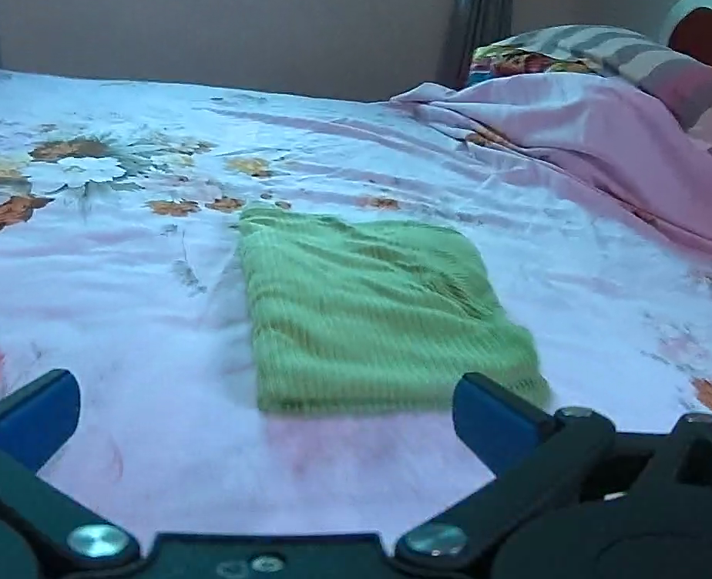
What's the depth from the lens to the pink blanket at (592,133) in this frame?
88.4 cm

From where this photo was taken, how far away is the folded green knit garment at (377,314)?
44.0 cm

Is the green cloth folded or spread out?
Folded into a flat, roughly square shape

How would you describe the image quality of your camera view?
The view is a little soft and grainy, with a cool bluish tint.

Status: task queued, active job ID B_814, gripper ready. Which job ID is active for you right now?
The active job ID is B_814.

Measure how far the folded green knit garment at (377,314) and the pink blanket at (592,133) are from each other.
64.8 cm

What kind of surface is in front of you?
A bed with a floral sheet

